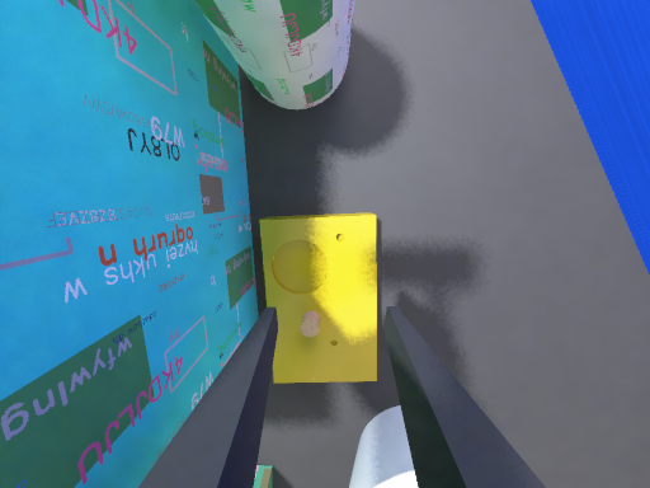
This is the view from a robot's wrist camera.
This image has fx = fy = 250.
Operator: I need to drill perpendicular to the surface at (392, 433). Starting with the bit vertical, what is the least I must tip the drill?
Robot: 73 degrees
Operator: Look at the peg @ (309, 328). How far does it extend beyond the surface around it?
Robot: 1.2 cm
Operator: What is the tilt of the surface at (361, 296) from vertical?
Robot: 90 degrees
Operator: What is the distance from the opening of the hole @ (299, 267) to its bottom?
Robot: 0.5 cm
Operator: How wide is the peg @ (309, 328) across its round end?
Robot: 1.2 cm
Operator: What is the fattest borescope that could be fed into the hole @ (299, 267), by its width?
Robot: 3.7 cm
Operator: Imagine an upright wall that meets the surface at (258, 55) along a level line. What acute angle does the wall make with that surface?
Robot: 0 degrees
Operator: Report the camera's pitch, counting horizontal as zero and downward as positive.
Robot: 79 degrees
